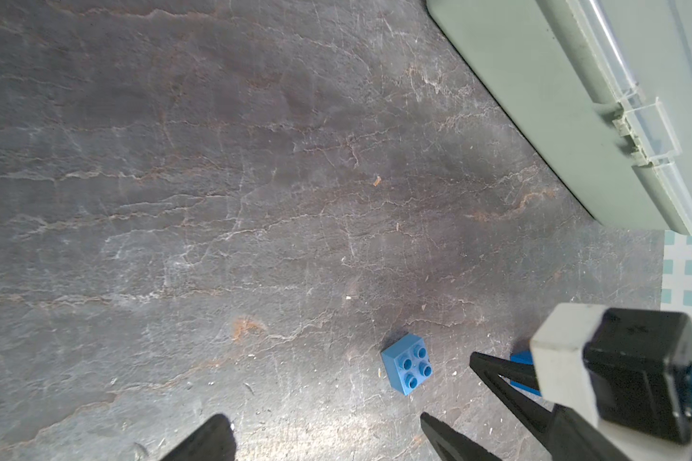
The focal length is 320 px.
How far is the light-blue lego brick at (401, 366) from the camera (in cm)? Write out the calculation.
Real size ≈ 3.7 cm
Edges: (386, 372), (429, 356)
Size in the image = √((429 - 386)² + (372 - 356)²) = 46 px
Distance = focal length × real size / size in the image = 320 × 3.7 / 46 = 25.7 cm
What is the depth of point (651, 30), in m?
0.230
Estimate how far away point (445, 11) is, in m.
0.264
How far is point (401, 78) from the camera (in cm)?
26.7
